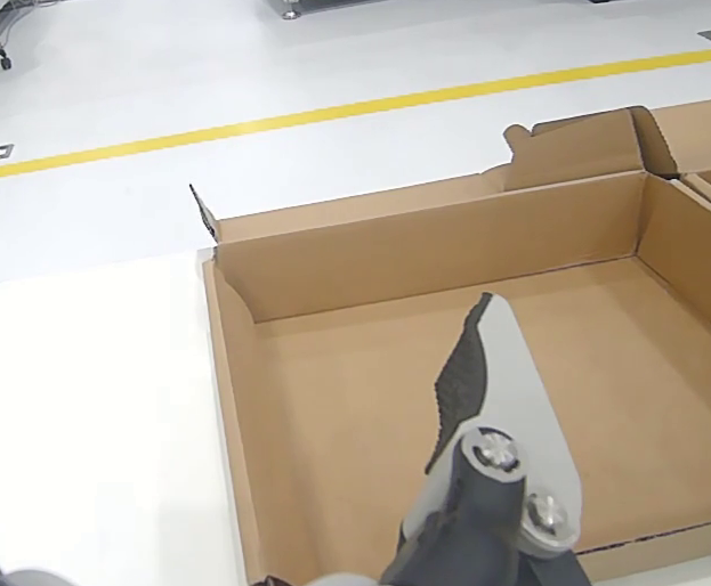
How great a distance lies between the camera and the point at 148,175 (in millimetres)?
1828

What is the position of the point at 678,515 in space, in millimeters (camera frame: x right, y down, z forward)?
(157, 110, 320)

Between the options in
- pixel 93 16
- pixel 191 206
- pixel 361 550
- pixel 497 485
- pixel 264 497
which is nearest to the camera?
pixel 497 485

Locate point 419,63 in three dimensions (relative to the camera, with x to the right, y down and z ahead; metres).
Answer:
(0.268, -0.968, 2.414)

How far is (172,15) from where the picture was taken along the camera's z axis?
9.856 ft

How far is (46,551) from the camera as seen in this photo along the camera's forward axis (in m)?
0.28

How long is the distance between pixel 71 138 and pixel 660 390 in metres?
2.22

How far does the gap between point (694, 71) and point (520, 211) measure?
7.677 feet

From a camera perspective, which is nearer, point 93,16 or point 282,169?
point 282,169

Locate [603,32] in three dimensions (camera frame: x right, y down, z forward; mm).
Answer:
(1039, -1113, 2603)

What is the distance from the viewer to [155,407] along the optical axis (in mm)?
355

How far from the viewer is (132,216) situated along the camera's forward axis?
65.40 inches

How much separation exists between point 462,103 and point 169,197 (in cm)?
113.8

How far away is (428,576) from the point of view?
75mm

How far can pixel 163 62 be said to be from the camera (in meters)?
2.53

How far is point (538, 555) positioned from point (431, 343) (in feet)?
1.01

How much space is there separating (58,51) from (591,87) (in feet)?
8.50

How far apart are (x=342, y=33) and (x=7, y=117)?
1.66 meters

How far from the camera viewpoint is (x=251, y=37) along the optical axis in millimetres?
2694

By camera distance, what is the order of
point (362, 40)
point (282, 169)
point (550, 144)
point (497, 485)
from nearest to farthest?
1. point (497, 485)
2. point (550, 144)
3. point (282, 169)
4. point (362, 40)

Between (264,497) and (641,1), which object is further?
(641,1)

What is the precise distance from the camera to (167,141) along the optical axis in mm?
1984

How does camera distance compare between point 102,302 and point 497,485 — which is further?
point 102,302
